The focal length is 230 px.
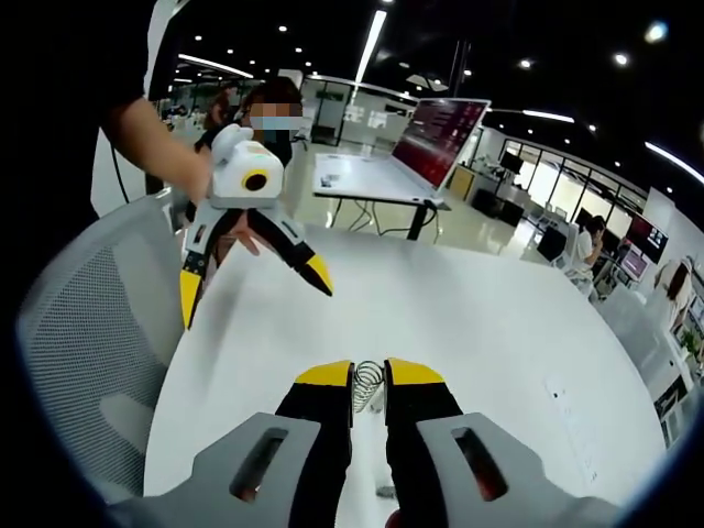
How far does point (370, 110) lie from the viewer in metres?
4.82

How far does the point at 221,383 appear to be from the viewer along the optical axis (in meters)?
0.20

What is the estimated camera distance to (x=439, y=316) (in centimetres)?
38.6

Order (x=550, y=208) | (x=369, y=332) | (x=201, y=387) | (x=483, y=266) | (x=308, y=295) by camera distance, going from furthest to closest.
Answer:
(x=550, y=208)
(x=483, y=266)
(x=308, y=295)
(x=369, y=332)
(x=201, y=387)

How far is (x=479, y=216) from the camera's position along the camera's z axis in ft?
14.05

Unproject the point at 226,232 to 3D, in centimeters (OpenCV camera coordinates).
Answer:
(-15.0, -3.0, 22.6)

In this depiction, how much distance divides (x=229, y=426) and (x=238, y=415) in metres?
0.02

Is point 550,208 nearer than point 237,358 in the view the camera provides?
No

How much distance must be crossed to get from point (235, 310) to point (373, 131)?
5.75 metres

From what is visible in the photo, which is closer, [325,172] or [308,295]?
[308,295]

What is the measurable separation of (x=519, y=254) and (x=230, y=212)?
397.9cm

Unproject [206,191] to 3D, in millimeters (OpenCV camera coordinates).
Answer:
(-182, -80, 222)

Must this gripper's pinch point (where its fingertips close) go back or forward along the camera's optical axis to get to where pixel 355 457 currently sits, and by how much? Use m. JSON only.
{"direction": "forward", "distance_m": 0.046}

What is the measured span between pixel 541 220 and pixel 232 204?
596.5 centimetres

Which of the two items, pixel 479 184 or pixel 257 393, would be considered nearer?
pixel 257 393

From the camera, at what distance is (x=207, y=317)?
0.881ft

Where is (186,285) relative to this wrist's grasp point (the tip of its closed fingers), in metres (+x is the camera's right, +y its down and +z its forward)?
(-0.155, -0.040, 0.033)

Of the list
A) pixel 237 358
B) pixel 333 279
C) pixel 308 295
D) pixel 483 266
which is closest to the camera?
pixel 237 358

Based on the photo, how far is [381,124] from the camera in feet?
16.26

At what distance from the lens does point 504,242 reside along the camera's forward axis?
3402mm

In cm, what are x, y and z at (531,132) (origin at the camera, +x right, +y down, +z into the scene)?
(436.4, -326.3, 410.1)

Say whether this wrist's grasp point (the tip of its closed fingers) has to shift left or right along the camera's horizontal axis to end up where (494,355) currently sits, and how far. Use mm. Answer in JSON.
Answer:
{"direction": "right", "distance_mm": 221}

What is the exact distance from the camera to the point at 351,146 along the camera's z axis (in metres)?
5.22

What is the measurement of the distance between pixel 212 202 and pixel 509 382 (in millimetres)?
470

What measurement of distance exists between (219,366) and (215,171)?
219 millimetres

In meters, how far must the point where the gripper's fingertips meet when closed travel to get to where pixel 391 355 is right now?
0.19

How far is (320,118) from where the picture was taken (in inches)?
195.91
